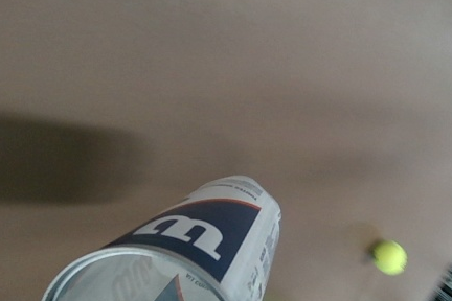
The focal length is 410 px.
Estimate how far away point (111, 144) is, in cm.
36.9
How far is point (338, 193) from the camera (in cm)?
66.2
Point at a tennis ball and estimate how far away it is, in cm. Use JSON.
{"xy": [389, 257], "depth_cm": 84.0}
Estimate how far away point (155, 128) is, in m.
0.388
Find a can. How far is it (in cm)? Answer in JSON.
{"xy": [145, 297], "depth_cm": 20.7}
